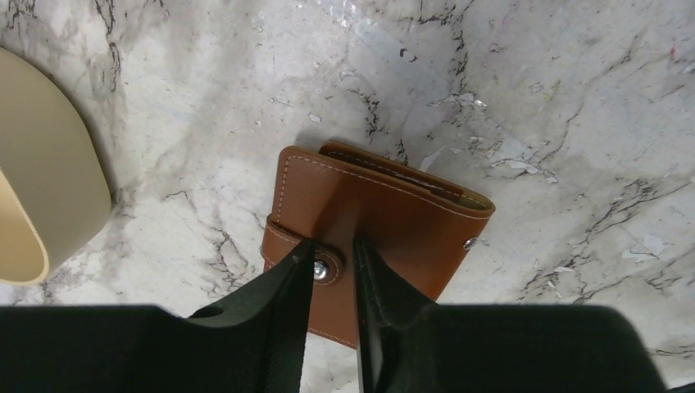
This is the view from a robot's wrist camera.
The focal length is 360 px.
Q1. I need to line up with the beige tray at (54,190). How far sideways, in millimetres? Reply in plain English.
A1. Measured sideways from the fingers, the position of the beige tray at (54,190) is 111 mm left.

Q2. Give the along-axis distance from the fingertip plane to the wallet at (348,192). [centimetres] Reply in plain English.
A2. The wallet at (348,192) lies ahead of the gripper tips, along the gripper axis, by 0.7 cm.

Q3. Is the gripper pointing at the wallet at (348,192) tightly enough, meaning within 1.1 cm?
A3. nope

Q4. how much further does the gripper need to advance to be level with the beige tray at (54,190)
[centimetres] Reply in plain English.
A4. The forward distance from the fingertips along the tool axis to the beige tray at (54,190) is 1.3 cm.

